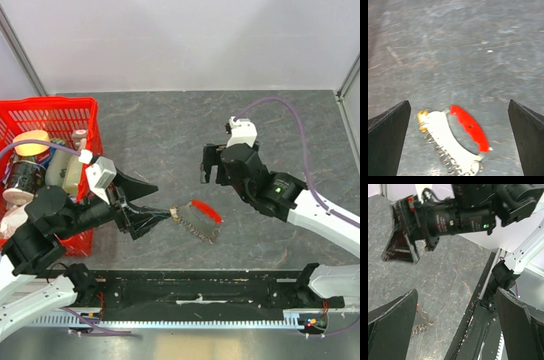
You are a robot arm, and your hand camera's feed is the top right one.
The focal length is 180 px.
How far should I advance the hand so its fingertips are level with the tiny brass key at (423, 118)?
About 105 millimeters along the axis.
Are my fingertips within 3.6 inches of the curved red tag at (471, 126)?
no
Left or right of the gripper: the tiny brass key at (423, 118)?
The tiny brass key at (423, 118)? left.
